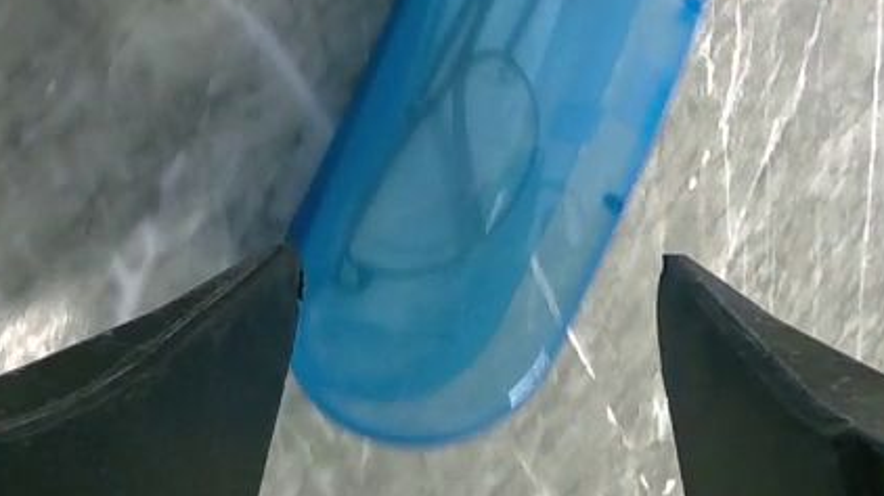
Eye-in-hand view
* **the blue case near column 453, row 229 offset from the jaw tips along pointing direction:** 0.034 meters
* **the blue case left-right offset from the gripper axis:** left by 0.008 meters
